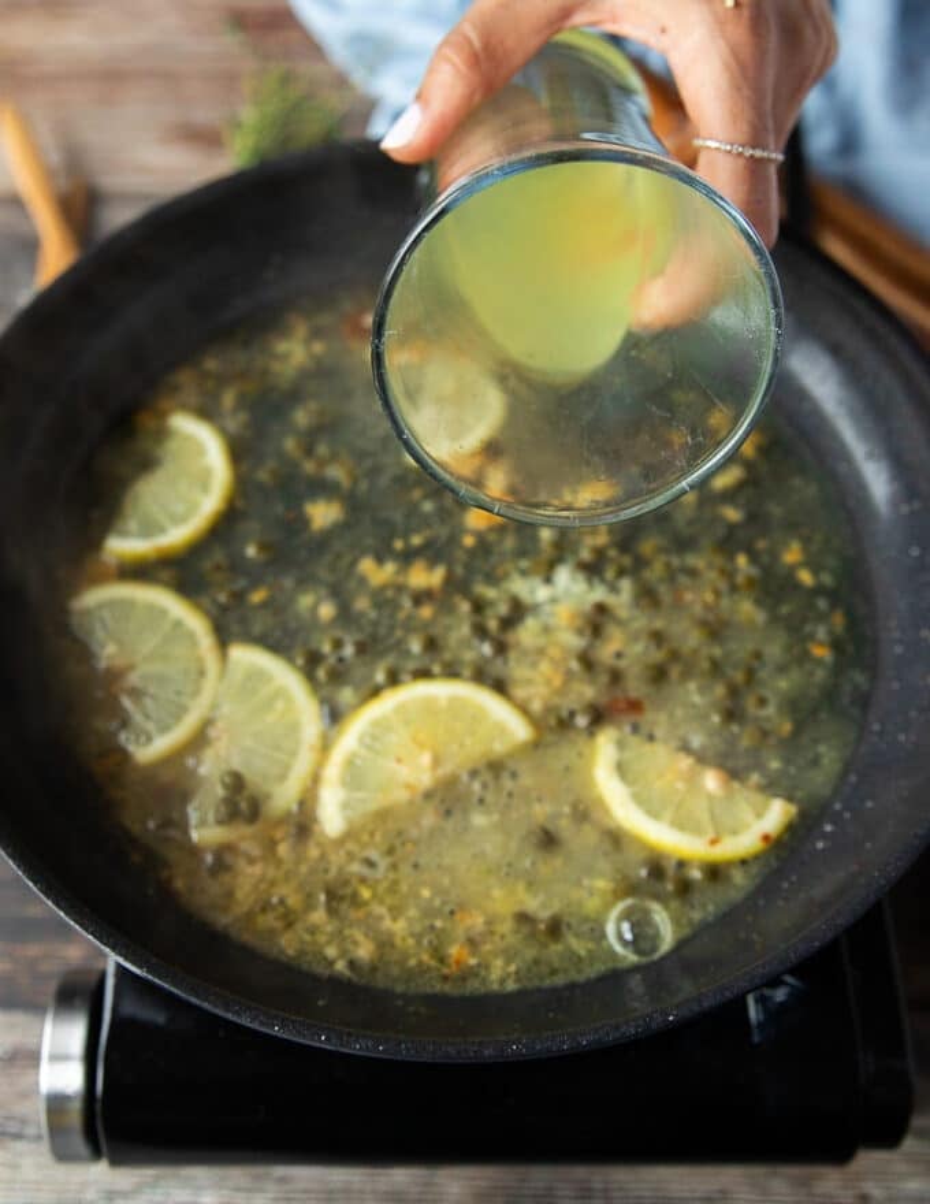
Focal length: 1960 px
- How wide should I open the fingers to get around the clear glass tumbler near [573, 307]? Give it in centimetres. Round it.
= 9
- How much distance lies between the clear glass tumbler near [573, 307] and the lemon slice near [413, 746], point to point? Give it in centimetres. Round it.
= 12
